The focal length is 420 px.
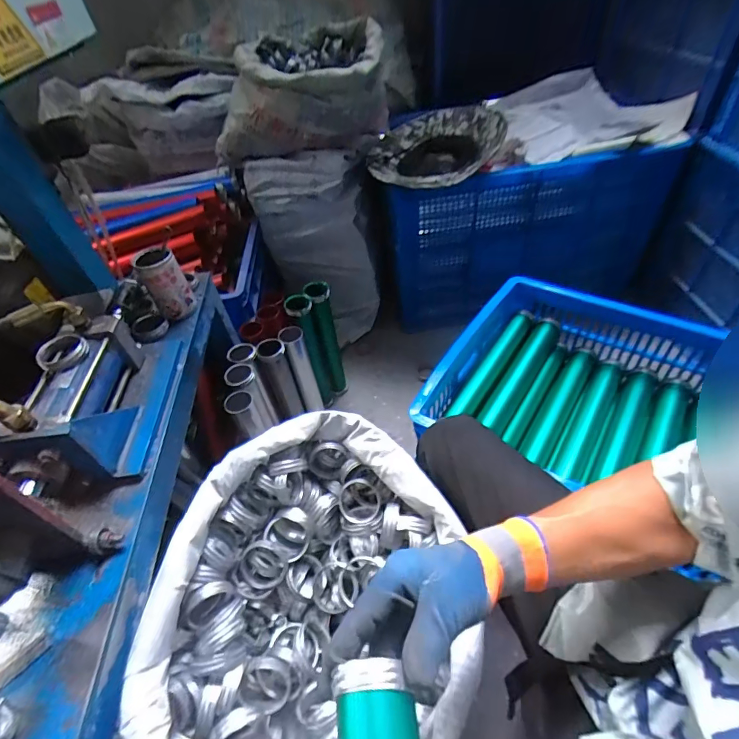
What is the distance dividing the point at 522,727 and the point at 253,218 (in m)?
1.219

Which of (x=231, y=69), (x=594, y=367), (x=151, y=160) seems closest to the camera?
(x=594, y=367)

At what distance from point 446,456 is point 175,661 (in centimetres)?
38.4

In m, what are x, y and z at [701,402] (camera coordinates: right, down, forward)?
(0.649, 0.065, 0.828)

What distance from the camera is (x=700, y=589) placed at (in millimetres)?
391

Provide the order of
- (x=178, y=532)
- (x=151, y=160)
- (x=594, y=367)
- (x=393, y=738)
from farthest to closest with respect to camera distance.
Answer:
(x=151, y=160) > (x=594, y=367) > (x=178, y=532) > (x=393, y=738)

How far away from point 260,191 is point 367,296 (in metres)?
0.395

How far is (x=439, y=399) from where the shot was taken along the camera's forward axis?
772 millimetres

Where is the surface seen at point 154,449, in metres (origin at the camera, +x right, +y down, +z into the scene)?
(-0.280, 0.105, 0.547)

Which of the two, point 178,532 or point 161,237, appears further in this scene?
point 161,237

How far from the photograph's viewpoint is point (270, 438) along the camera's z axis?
556 mm

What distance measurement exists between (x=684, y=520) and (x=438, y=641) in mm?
236

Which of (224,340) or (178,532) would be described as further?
(224,340)

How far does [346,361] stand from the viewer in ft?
4.177

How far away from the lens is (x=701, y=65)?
94.7 cm

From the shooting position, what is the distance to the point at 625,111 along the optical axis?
0.958 m

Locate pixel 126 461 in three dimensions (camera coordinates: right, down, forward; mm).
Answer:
(-304, 115, 528)

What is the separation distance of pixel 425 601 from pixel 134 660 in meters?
0.317

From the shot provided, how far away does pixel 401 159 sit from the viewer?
992 mm

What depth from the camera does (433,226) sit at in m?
1.063

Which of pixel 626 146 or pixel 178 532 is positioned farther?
pixel 626 146

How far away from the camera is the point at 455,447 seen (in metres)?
0.539

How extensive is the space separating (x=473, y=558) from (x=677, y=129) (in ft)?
3.631
